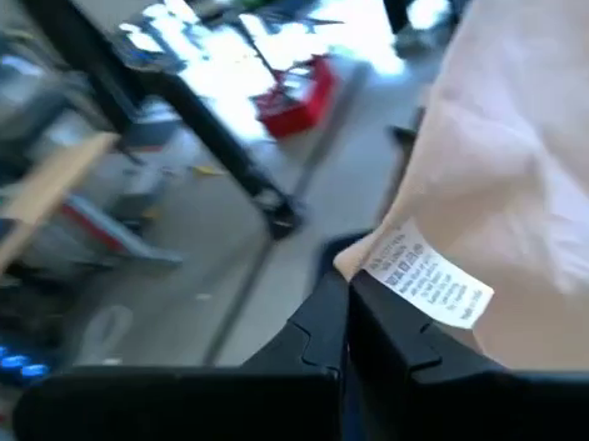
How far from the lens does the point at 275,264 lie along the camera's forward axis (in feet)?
6.568

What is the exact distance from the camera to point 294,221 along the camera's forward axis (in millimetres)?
2130

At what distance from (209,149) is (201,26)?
1.114m

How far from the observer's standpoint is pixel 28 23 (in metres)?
3.194

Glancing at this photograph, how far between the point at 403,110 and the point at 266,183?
0.923 m

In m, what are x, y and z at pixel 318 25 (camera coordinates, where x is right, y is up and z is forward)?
(0.195, 1.592, 3.296)

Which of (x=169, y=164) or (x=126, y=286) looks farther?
(x=169, y=164)

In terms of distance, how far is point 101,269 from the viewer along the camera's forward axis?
2999mm

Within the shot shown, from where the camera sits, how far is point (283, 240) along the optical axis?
209.1 centimetres

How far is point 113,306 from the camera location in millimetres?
2560

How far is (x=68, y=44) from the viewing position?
307.2 centimetres

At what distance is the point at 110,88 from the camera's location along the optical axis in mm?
3309

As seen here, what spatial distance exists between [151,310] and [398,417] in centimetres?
243.5

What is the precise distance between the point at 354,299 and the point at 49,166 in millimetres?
2765

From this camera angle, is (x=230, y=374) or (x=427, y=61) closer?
(x=230, y=374)

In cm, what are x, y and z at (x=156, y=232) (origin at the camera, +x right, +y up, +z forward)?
(-97.2, -8.9, 289.1)

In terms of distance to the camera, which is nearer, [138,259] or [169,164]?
[138,259]
